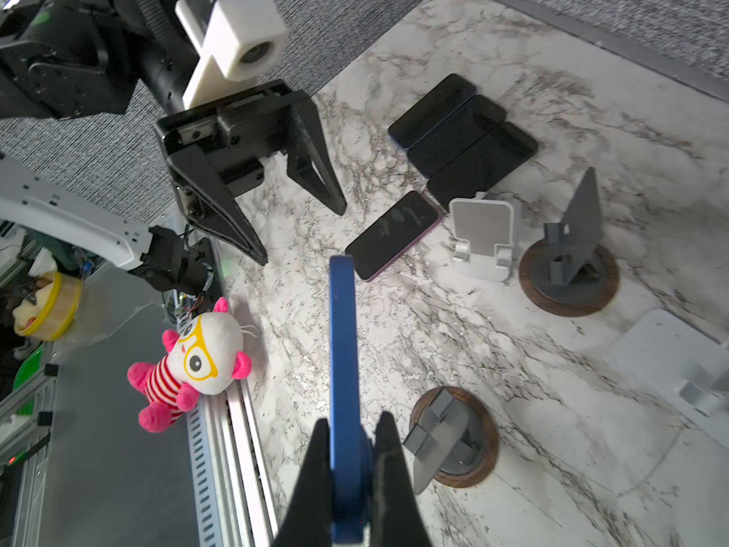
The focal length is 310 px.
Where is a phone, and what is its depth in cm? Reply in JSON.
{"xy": [409, 220], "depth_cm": 47.4}
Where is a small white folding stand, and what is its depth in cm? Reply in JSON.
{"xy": [484, 216], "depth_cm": 34.9}
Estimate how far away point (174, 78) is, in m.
0.226
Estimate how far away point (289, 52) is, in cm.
71.3
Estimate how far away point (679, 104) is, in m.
0.379
